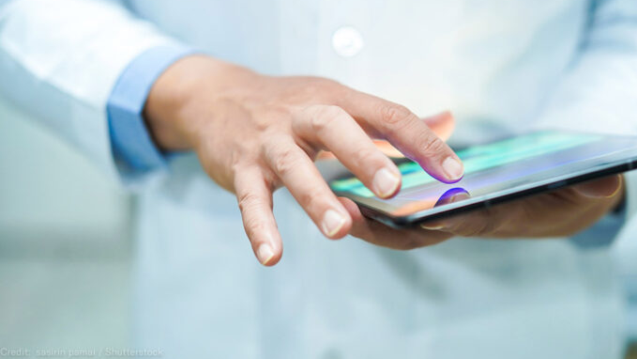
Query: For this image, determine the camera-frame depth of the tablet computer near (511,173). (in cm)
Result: 46.4 cm
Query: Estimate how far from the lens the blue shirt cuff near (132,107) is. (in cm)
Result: 59.1 cm
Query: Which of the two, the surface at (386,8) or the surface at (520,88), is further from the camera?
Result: the surface at (520,88)
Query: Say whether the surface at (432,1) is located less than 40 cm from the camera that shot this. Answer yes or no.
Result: no
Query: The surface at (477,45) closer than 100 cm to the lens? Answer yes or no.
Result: yes
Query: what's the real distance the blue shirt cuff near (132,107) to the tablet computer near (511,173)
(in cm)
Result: 28.1 cm
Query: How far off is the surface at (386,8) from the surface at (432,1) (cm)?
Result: 3.8 cm
